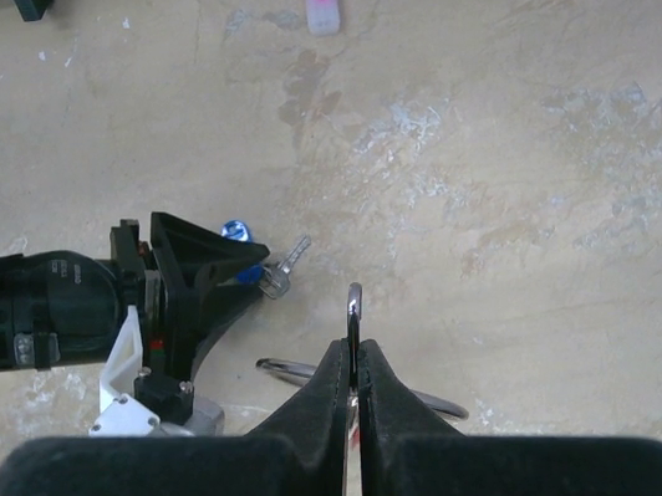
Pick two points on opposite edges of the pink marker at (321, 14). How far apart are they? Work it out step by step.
Physical span ≈ 2.4 cm
Edges: (306, 15), (339, 13)
Apparent span = √((339 - 306)² + (15 - 13)²) = 33 px
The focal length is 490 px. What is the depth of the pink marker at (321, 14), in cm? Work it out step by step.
Distance = focal length × physical span / apparent span = 490 × 2.4 / 33 = 35.6 cm
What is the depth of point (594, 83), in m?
0.352
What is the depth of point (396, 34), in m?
0.361
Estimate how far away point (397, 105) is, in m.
0.361
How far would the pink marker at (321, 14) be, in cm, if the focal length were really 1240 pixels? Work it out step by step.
Distance = focal length × physical span / apparent span = 1240 × 2.4 / 33 = 90.2 cm
